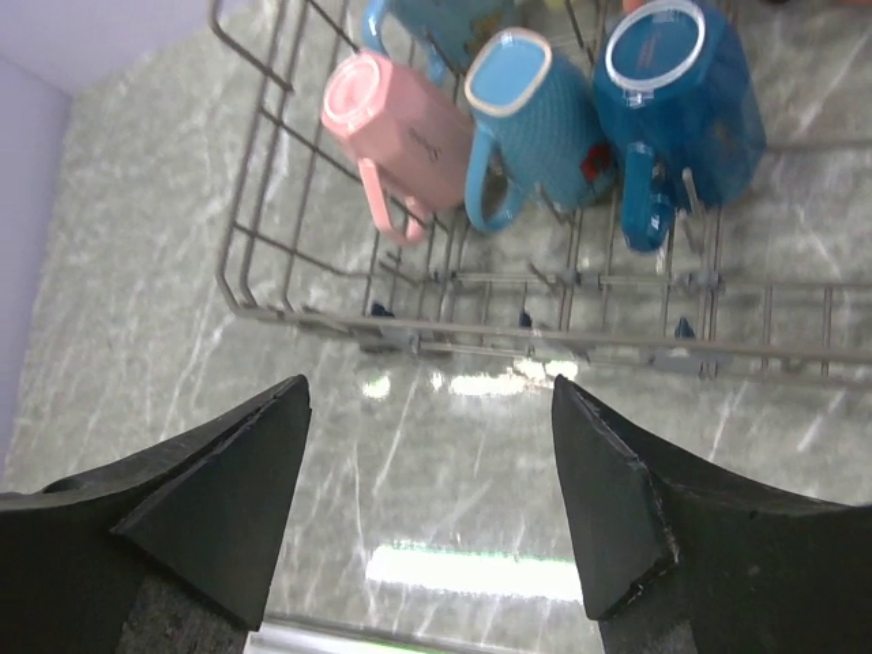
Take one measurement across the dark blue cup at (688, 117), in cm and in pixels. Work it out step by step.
Real size ~ 8.0 cm
Opposite edges: (607, 136), (757, 102)
Apparent size = sqrt((757 - 607)**2 + (136 - 102)**2) = 154 px
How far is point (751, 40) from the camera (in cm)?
39.0
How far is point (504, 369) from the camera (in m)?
0.423
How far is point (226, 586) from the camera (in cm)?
9.6
